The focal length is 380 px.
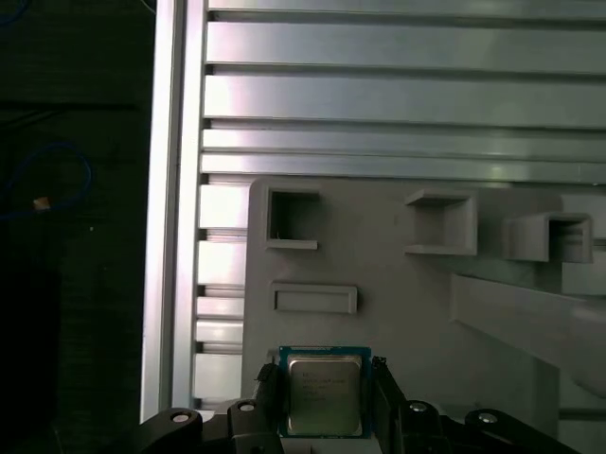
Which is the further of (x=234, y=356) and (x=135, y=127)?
(x=135, y=127)

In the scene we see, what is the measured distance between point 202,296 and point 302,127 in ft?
0.464

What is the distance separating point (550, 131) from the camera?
0.267m

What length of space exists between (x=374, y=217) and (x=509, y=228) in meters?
0.092

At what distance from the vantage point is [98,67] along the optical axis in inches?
44.90

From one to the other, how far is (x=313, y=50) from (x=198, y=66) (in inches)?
3.32

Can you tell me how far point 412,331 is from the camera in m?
0.256

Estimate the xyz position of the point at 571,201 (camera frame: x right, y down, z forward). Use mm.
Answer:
(192, -21, 265)

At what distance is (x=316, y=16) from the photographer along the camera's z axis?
272mm

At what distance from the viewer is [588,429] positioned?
260 millimetres

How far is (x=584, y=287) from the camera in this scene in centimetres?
26.3

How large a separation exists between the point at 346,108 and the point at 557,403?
25.3 centimetres

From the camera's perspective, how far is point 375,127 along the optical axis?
0.881 ft

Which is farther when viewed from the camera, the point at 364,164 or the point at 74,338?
the point at 74,338

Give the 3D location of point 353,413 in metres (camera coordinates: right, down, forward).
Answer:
(0.019, 0.070, 0.143)

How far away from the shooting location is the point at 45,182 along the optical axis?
3.708 feet
